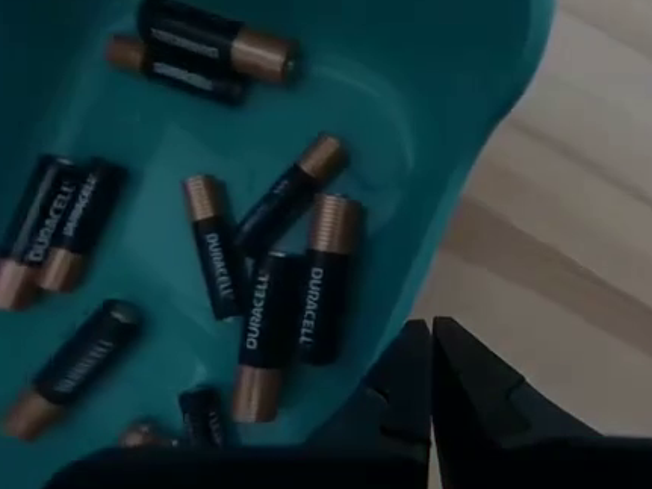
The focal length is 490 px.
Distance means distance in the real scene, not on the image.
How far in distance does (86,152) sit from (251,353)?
3.09 inches

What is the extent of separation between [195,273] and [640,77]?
144 mm

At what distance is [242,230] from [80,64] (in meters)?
0.072

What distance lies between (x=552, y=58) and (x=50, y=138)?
0.153 m

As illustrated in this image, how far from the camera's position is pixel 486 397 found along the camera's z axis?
0.067m

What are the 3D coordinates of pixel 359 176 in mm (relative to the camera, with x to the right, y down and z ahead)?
(10, -19, 140)

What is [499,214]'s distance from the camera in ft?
0.480

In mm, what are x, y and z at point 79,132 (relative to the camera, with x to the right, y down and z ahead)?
(-73, -33, 154)

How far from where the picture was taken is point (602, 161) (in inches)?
5.57

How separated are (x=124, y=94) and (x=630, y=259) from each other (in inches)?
6.23

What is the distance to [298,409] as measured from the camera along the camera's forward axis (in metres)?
0.139

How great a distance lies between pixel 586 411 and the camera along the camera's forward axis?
13.9cm

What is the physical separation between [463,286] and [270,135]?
0.073 m

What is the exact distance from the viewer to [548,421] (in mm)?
59

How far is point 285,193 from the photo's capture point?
138mm

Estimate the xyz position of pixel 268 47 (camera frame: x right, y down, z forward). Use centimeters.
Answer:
(-1.6, -5.4, 13.8)

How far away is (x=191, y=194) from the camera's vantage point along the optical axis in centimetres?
14.2

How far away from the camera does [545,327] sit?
0.468 ft
